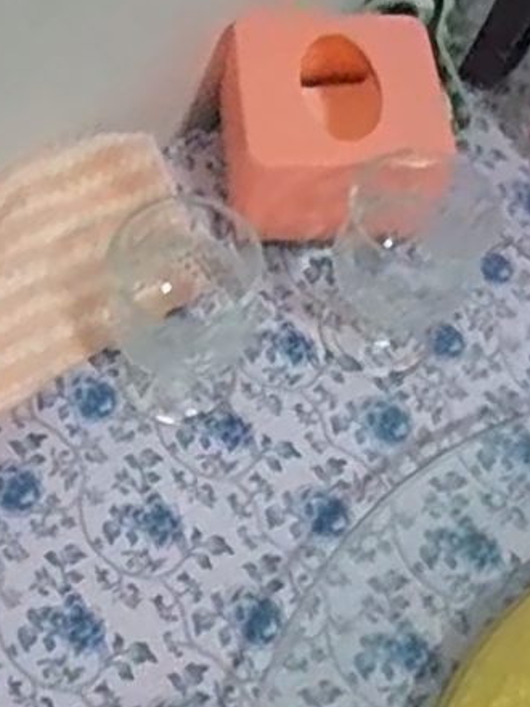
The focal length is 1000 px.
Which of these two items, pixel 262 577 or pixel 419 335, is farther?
pixel 419 335

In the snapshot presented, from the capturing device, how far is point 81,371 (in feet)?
1.67

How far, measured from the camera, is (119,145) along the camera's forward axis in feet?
1.71

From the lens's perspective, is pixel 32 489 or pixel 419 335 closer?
pixel 32 489

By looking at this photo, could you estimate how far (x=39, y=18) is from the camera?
1.597ft

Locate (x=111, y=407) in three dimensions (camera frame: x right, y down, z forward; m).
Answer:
(-0.078, 0.027, 0.506)

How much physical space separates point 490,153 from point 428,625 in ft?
0.96

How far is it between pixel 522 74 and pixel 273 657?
1.367 feet

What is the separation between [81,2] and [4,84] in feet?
0.19

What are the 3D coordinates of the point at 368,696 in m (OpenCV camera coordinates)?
(0.044, 0.149, 0.450)

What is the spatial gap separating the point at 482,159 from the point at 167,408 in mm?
255

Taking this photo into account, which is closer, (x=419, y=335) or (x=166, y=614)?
(x=166, y=614)

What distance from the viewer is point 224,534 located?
1.572ft

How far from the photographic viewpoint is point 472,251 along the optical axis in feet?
1.89

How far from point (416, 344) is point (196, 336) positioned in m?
0.12

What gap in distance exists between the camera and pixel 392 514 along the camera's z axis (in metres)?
0.49

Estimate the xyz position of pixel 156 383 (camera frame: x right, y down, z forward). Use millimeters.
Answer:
(-56, 15, 510)

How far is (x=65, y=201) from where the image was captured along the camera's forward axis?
1.683 ft

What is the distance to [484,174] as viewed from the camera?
60.9cm

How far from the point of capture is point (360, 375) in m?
0.53

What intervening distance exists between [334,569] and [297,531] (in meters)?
0.03
